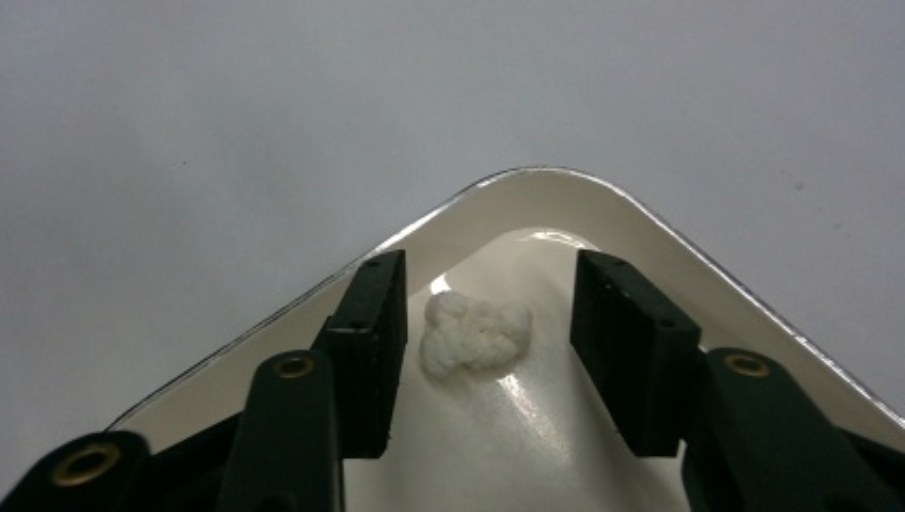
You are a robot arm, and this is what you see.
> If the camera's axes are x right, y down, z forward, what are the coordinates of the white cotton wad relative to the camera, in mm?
[6, 18, 103]
